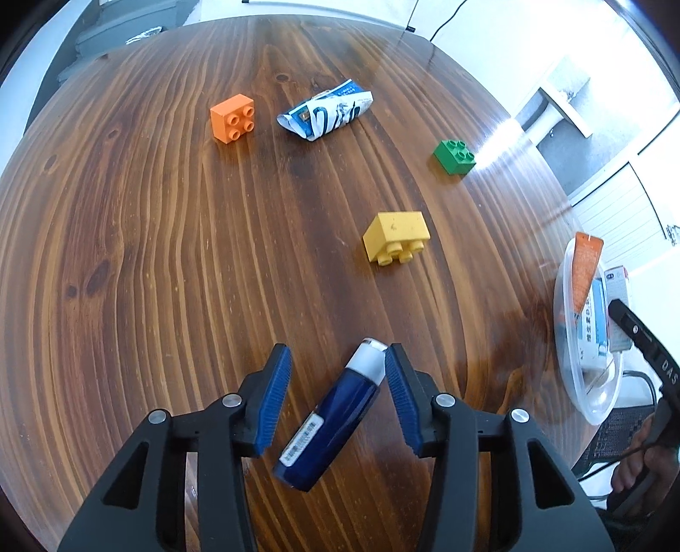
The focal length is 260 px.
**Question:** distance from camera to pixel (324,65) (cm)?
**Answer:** I'd say 25.5 cm.

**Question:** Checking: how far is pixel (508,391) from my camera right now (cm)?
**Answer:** 16.0 cm.

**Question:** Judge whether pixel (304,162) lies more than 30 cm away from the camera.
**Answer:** No

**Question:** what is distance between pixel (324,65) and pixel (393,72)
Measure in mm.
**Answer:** I'd say 107 mm.

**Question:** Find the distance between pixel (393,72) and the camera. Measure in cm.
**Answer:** Maybe 28.5 cm.

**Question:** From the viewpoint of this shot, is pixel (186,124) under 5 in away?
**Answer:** No

